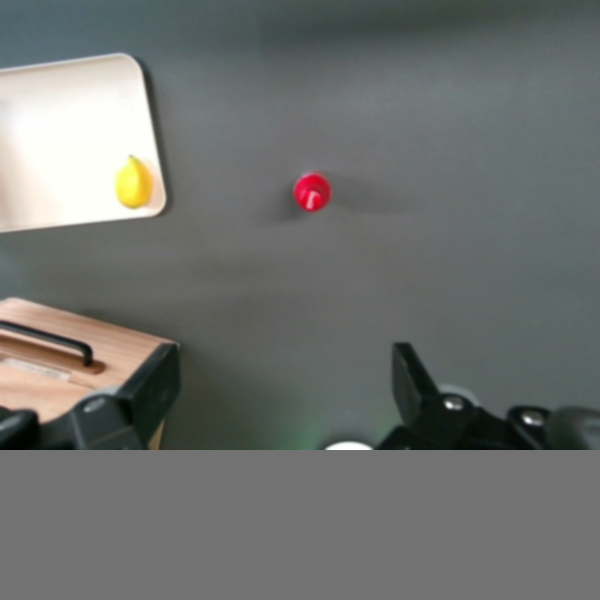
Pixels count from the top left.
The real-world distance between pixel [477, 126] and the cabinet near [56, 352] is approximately 77.6cm.
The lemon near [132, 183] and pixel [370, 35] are 45.1cm apart.
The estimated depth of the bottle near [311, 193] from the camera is 49.4cm.
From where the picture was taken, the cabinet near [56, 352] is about 57.8cm away.
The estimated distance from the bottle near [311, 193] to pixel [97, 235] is 41.7cm.
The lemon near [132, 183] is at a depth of 59.0cm.
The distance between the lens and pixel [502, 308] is 64.1cm.
